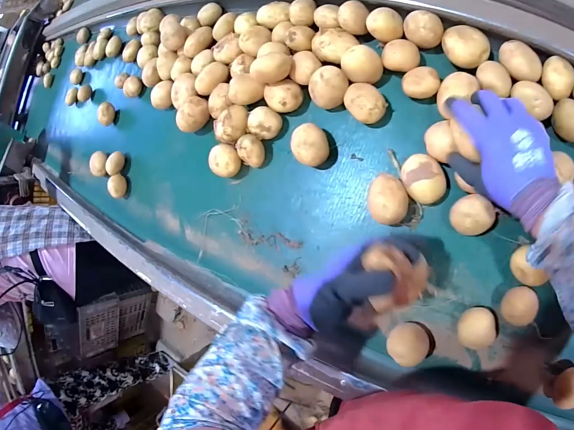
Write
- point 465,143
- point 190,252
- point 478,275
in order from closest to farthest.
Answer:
point 465,143 < point 478,275 < point 190,252

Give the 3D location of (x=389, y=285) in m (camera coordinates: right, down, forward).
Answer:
(0.091, 0.063, 0.278)

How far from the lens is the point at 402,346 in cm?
36.6

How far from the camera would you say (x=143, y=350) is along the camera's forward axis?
1825 millimetres

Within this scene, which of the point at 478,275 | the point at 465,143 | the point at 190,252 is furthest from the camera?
the point at 190,252

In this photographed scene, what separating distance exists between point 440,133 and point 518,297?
0.226 meters

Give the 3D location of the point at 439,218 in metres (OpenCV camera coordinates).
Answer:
(0.196, 0.002, 0.392)

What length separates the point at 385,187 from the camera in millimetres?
382

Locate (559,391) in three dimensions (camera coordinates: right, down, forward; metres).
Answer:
(0.340, 0.231, 0.267)

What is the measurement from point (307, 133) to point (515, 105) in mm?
264

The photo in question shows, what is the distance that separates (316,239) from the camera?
0.473 metres

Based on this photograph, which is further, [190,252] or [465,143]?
[190,252]

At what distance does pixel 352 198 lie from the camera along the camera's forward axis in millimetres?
450

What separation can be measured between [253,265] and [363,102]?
0.964ft

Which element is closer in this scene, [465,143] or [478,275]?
[465,143]

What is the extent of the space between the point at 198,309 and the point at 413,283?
0.352 metres

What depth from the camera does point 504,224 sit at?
0.353 metres

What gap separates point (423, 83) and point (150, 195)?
54.6 centimetres

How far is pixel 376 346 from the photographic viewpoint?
1.377ft

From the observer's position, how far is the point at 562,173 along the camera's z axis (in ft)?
0.917

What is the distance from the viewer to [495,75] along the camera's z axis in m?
0.324

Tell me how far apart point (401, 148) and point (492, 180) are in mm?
174
